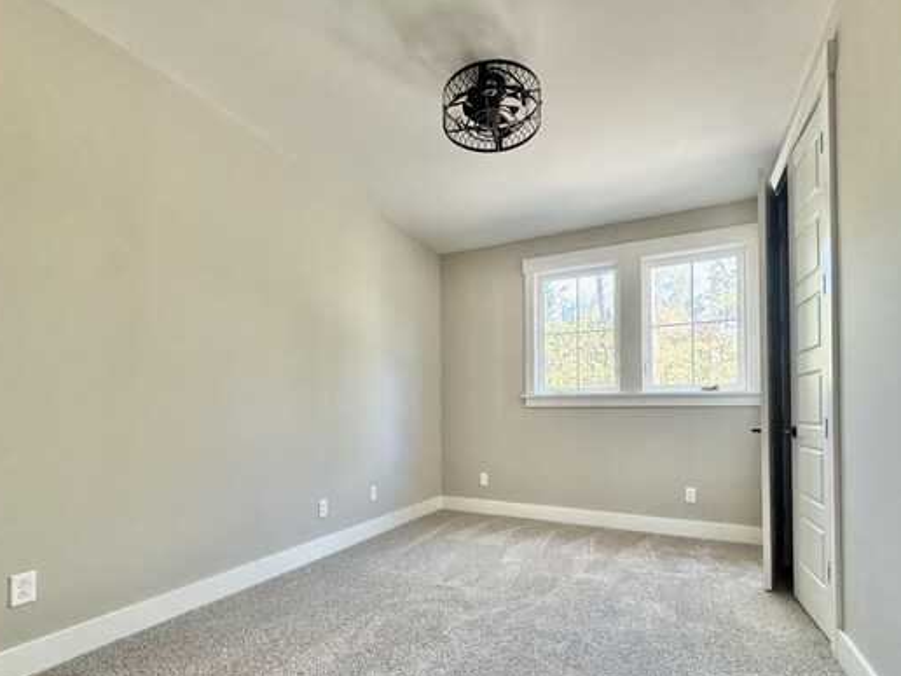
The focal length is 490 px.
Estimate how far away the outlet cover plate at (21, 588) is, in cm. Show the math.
Edges: (22, 572), (22, 605)
True size ≈ 12.2 cm
Size in the image = 605 − 572 = 33 px
Depth = focal length × true size ÷ size in the image = 490 × 12.2 ÷ 33 = 181.2 cm
